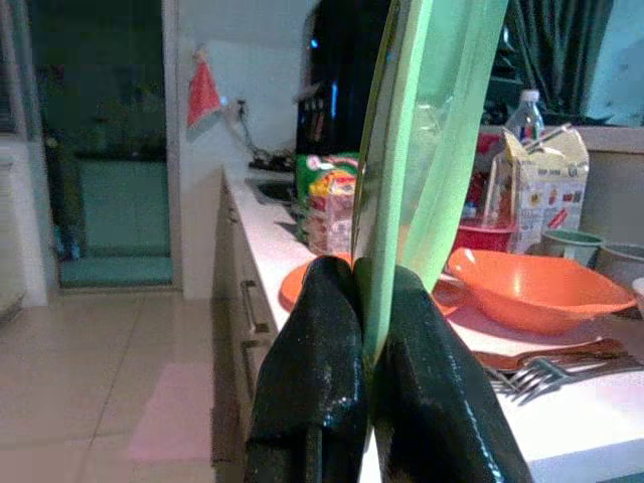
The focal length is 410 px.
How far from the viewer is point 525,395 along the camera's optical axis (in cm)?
33.9

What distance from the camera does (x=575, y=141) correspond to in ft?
2.25

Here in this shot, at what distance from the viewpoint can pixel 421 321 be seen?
0.221 feet

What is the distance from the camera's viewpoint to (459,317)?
0.49 metres

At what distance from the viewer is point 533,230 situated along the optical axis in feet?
2.17

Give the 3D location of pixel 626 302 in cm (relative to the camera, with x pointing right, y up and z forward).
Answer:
(31.6, -6.4, 42.5)

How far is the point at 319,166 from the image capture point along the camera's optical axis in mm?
734

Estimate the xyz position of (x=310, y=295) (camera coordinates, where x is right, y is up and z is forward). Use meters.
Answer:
(-0.003, -0.010, 0.075)

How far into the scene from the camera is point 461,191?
8.10 inches

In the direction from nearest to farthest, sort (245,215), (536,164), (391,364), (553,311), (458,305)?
(391,364) → (553,311) → (458,305) → (536,164) → (245,215)

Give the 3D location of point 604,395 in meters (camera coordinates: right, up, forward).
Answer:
(0.240, -0.133, 0.349)

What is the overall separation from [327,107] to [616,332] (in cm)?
59.6

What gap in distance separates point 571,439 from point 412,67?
33.1 centimetres

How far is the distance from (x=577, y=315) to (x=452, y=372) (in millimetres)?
416

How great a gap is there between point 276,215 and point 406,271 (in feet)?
2.96

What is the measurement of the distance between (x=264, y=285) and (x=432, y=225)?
0.40 metres

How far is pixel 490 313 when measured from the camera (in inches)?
18.28

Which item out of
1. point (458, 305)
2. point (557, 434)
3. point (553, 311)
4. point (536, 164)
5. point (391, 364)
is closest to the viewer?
point (391, 364)

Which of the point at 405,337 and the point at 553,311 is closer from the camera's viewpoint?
the point at 405,337

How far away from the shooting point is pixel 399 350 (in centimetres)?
6.4

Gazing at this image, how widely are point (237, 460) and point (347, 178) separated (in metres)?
0.95

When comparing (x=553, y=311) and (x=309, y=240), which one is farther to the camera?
(x=309, y=240)

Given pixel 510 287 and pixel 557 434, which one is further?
pixel 510 287
